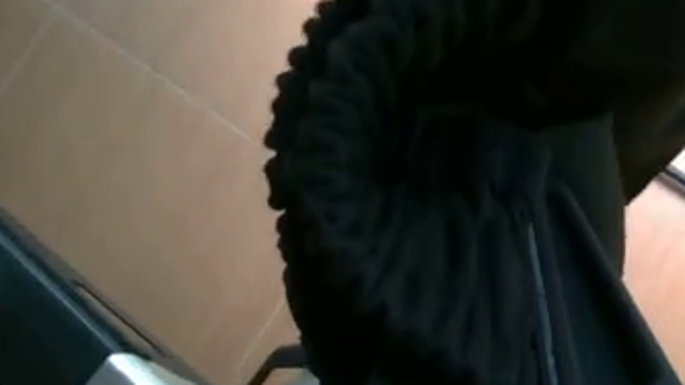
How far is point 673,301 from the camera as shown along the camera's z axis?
1.083m

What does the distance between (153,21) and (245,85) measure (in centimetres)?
27.3

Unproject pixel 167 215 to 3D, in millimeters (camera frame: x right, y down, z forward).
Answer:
(-349, 49, 1431)

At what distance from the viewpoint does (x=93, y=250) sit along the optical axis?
1463mm

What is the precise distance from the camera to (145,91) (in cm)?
150.4

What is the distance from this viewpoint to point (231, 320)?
1.344 meters

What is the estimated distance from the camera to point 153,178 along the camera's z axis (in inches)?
57.34

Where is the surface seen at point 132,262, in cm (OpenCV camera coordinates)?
(-41.9, 14.5, 143.3)

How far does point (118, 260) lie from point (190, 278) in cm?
16.7

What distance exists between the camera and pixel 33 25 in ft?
5.327

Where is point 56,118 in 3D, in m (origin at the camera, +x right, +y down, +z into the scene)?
(-0.610, -0.158, 1.558)

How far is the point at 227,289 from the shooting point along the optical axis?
1.360m

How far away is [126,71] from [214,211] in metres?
0.383

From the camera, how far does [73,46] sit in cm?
158.2

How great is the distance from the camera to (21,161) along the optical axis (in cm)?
156.3

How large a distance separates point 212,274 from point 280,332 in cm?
18.7
